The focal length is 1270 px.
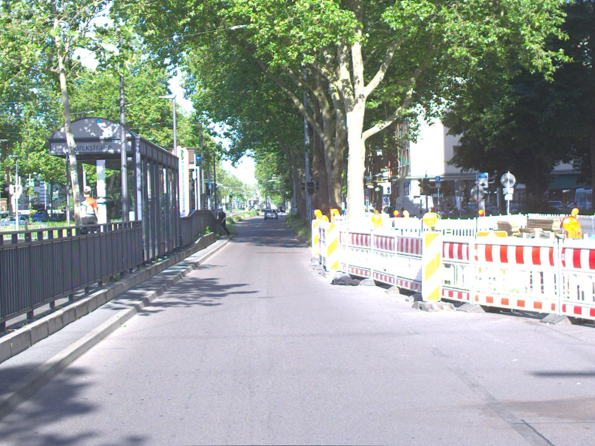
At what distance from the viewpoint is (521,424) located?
8983 millimetres

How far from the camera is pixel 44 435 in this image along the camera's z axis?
8445 millimetres

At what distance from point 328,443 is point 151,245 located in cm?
1727

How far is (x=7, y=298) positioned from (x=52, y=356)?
71cm

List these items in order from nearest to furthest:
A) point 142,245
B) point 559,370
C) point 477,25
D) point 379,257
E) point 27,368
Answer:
1. point 27,368
2. point 559,370
3. point 142,245
4. point 379,257
5. point 477,25

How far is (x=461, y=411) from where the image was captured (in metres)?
9.61

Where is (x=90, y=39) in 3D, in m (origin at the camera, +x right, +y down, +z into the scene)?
(-3.41, -3.00, 20.94)

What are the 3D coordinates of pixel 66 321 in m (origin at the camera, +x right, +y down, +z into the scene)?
(-2.62, 1.11, 14.37)

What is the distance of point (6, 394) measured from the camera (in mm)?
9705

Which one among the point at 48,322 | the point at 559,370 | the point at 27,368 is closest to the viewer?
the point at 27,368

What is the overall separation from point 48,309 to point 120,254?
571cm

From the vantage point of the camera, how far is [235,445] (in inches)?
323

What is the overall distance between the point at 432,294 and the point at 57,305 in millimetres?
5827

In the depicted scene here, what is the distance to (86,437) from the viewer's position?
847cm

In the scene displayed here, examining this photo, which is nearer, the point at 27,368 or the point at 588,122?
the point at 27,368

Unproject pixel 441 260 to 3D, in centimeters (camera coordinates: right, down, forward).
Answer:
(216, 56, 1910)

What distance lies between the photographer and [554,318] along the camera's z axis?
16928 millimetres

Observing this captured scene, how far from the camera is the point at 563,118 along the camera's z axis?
193ft

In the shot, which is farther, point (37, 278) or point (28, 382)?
point (37, 278)

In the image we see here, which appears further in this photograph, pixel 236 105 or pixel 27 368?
pixel 236 105

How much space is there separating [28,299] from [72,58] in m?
8.68

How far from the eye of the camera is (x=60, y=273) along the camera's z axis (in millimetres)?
14980

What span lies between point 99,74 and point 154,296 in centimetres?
389
